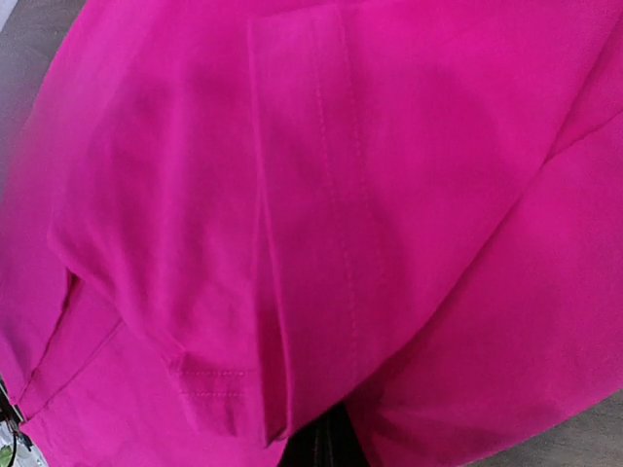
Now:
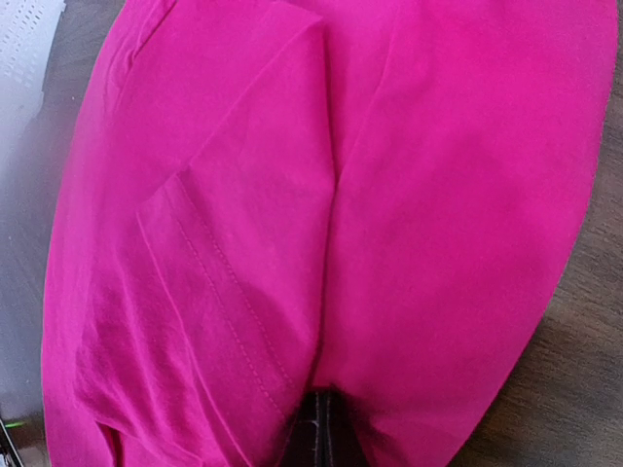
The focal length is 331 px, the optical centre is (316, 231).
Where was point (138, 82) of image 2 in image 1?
out of view
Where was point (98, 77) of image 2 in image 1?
out of view
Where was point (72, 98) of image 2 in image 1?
out of view
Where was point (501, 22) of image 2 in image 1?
out of view
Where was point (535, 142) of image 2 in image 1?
out of view
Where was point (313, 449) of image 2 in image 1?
on the gripper
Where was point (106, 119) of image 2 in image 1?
out of view
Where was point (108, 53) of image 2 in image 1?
out of view
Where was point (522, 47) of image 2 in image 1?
out of view
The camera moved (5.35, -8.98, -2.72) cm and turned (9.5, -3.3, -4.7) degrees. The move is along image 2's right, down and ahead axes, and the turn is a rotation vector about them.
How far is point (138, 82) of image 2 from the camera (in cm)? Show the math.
In image 1: out of view, so can't triangulate
Depth ~ 14.6 cm
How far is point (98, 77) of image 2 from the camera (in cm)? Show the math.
In image 1: out of view, so can't triangulate
Depth ~ 17.0 cm
